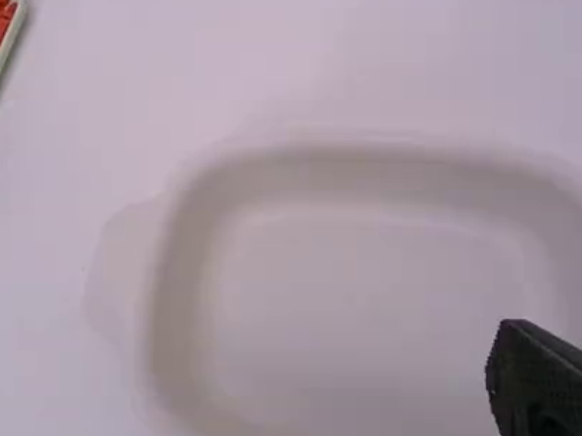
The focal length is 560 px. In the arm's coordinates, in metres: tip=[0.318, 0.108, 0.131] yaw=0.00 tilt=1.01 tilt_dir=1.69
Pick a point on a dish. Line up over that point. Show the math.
Dish: pixel (375, 166)
Going straight down, the gripper lands at: (302, 435)
Offset right in the picture: about 0.045 m
Offset up in the picture: about 0.111 m
Picture right, in the arm's axes = (cos(yaw), sin(yaw)) = (cos(0.00), sin(0.00)) = (1.000, 0.000)
Picture up, in the arm's axes = (-sin(yaw), cos(yaw)) = (0.000, 1.000)
Move = offset right * picture right + offset up * picture up = 0.045 * (1.000, 0.000) + 0.111 * (0.000, 1.000) = (0.045, 0.111) m
Target = tip + move = (0.318, 0.108) + (0.045, 0.111) = (0.363, 0.219) m
Length of the move = sqrt(0.045^2 + 0.111^2) = 0.120 m
Lined up before the move (within 0.02 m)? 0.120 >= 0.02, so no
